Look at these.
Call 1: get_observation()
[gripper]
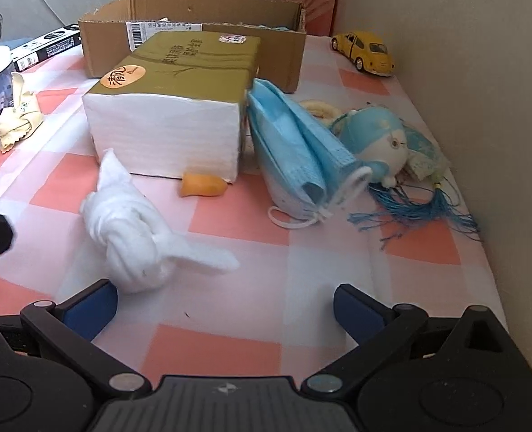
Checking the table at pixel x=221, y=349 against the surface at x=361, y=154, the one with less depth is the table at pixel x=221, y=349.
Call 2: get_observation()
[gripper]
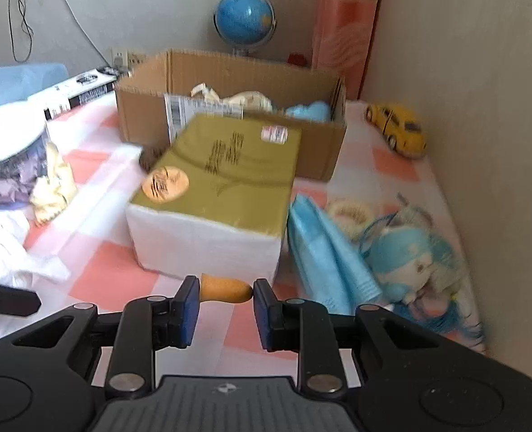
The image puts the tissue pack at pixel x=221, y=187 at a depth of 21 cm.
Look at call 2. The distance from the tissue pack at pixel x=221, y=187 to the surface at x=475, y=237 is 24 cm.
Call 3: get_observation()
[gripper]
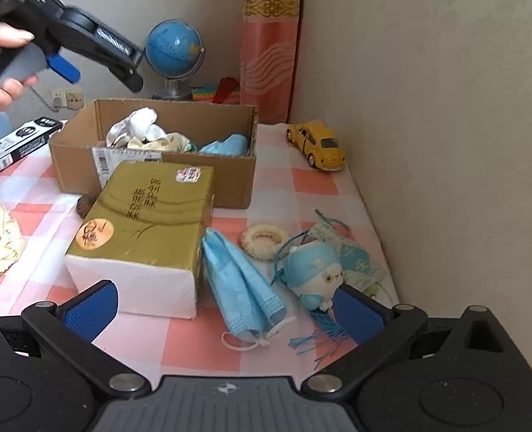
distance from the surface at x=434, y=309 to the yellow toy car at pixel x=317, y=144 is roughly 27 cm
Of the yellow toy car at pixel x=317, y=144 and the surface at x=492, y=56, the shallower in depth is the surface at x=492, y=56.
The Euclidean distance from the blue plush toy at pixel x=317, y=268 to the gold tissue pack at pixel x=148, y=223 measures 13 cm.
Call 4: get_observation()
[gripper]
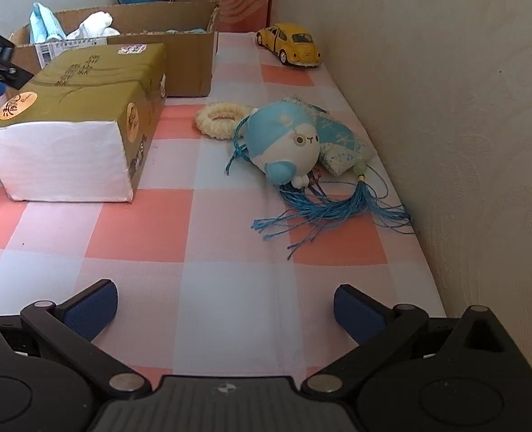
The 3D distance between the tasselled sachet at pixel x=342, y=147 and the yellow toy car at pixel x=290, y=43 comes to 21 cm.
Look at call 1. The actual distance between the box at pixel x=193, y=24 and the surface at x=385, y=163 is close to 21 cm.
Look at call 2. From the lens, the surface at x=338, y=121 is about 32 cm away.
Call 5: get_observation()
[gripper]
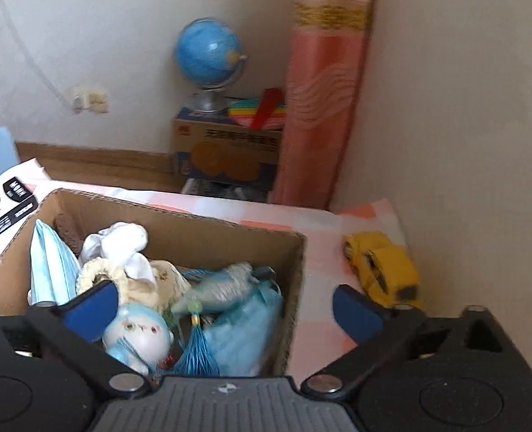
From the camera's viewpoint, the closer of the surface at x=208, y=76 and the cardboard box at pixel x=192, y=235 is the cardboard box at pixel x=192, y=235.
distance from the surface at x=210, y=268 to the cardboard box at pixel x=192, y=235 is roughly 4 cm
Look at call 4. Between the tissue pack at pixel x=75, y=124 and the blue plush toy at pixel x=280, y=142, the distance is 11 cm.
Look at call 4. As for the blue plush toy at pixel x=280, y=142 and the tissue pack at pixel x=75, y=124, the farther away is the blue plush toy.
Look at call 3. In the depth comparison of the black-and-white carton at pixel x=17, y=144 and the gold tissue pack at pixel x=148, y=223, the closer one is the gold tissue pack.
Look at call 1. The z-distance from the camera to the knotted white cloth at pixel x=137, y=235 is 13 cm.
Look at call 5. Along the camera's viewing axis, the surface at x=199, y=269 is 29 cm out.
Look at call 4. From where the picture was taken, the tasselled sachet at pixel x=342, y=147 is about 22 cm away.
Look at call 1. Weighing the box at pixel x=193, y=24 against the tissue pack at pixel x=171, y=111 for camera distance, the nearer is the tissue pack.
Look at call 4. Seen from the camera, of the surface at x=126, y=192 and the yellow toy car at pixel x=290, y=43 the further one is the yellow toy car at pixel x=290, y=43.
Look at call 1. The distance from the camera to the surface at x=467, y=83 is 24 cm.
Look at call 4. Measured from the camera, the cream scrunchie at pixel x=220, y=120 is 26 cm away.
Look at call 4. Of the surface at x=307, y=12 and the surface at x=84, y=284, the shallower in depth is the surface at x=84, y=284.
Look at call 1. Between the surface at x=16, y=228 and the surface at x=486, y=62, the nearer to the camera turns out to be the surface at x=16, y=228.
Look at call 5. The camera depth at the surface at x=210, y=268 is 29 cm.
